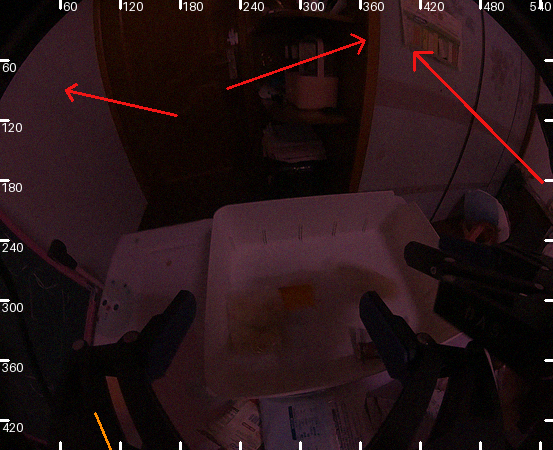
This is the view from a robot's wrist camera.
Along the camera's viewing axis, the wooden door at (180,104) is 98.7 centimetres out.
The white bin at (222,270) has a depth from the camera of 26.9 centimetres.
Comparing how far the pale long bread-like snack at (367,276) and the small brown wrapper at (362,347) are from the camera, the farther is the pale long bread-like snack.
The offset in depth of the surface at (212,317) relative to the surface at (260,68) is -71.9 centimetres.
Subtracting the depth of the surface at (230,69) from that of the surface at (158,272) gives -56.8 centimetres.
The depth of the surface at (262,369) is 22.4 centimetres.
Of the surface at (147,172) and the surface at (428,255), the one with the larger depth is the surface at (147,172).
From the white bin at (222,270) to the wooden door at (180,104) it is 118.7 centimetres.
